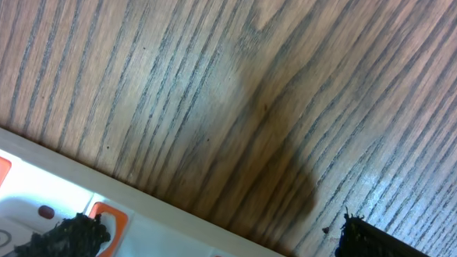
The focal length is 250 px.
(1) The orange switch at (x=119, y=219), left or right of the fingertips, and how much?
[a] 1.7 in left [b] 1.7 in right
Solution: a
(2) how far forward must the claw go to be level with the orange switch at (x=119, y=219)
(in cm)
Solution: 1.0 cm
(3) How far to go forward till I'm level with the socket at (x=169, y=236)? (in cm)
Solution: 0.6 cm
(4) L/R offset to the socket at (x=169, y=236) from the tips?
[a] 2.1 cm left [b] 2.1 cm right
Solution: a
